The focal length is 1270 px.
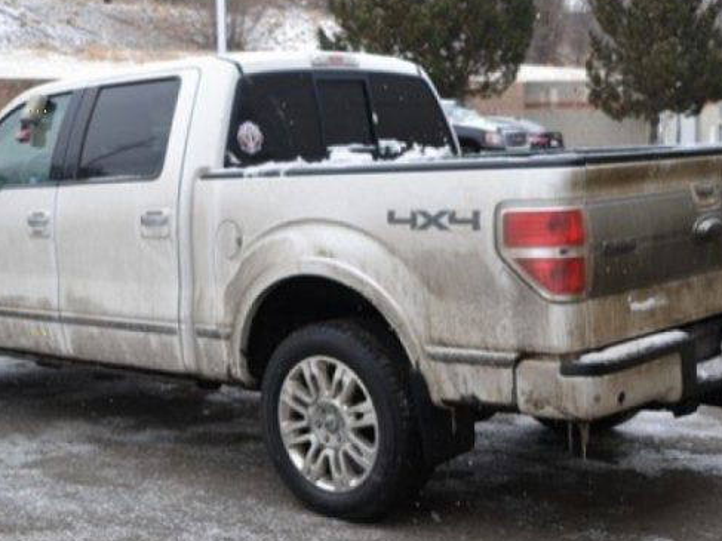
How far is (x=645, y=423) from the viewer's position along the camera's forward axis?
7141 millimetres

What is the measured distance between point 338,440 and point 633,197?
1598mm

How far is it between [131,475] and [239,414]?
1.40 meters

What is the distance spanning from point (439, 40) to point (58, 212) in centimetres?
2489

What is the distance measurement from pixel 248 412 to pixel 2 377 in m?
2.19

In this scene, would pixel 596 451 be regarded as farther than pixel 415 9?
No

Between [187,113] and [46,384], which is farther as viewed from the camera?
[46,384]

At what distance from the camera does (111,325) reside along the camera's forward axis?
252 inches

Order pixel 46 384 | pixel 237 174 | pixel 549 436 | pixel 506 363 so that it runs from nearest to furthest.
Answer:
pixel 506 363 → pixel 237 174 → pixel 549 436 → pixel 46 384

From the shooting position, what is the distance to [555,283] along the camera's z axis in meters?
4.68

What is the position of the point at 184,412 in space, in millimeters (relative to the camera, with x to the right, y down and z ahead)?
(-1058, 853, 7619)

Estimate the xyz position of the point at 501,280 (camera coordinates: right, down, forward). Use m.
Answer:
(0.53, 0.04, 4.77)

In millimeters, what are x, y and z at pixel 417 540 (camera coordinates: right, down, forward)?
(229, 1100, 5215)

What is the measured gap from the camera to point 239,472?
6.30 metres

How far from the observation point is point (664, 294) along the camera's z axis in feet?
16.9

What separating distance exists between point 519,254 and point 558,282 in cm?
17

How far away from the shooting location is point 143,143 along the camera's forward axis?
20.8 ft

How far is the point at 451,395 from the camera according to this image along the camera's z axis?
5.02 meters

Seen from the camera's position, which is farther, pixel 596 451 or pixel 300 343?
pixel 596 451

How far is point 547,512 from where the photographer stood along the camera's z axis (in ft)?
18.4

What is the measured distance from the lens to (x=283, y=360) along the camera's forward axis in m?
5.58

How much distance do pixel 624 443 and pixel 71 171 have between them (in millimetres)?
3244

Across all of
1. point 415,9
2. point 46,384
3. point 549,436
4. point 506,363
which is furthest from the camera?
point 415,9
